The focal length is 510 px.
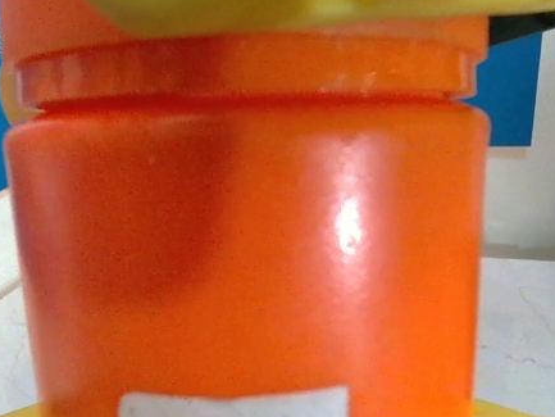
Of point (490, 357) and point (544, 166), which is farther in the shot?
point (544, 166)

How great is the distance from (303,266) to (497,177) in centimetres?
66.3

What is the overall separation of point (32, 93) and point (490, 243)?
2.315 feet

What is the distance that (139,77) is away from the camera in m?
0.05

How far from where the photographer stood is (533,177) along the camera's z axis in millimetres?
636

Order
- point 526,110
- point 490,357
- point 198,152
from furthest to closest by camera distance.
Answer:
point 526,110 > point 490,357 > point 198,152

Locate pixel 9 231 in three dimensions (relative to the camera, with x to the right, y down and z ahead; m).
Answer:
(-0.375, 0.032, 0.685)

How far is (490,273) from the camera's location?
59.7cm

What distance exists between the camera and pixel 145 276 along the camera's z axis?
48 millimetres

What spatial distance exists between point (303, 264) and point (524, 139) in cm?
65.2

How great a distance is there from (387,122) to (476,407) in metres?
0.05

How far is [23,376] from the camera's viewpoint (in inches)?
19.61

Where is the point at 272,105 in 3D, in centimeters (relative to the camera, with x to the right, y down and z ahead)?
(-0.1, -0.9, 4.7)

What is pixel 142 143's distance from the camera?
4.6 centimetres

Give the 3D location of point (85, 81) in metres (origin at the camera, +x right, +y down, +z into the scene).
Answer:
(-0.019, -0.013, 0.049)

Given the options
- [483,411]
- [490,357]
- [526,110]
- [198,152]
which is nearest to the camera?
[198,152]

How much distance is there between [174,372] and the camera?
49mm

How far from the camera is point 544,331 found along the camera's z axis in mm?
490

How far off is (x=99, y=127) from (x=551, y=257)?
2.384 feet

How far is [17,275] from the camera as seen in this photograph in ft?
2.29

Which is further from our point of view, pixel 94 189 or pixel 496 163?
pixel 496 163

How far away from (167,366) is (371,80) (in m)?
0.03

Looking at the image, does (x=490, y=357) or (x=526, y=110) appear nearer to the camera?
(x=490, y=357)
